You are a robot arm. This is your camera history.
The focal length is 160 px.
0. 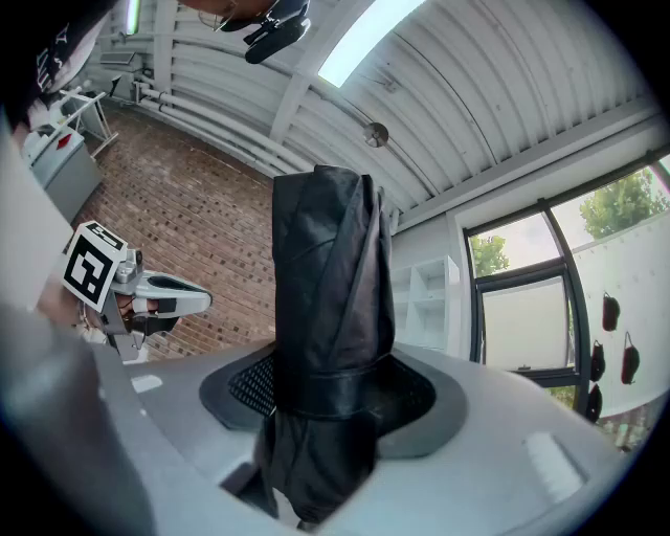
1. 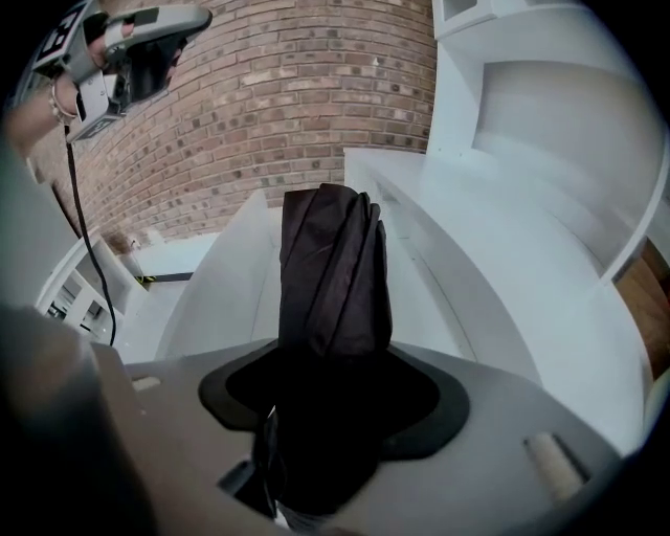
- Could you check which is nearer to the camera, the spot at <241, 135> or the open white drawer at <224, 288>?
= open white drawer at <224, 288>
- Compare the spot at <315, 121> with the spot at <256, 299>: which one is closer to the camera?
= spot at <256, 299>
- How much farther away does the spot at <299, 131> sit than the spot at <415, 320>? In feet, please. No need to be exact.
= 1
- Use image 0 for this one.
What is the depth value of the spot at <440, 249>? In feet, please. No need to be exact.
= 4
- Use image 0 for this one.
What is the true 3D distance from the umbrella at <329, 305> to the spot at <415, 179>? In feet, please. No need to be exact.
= 6
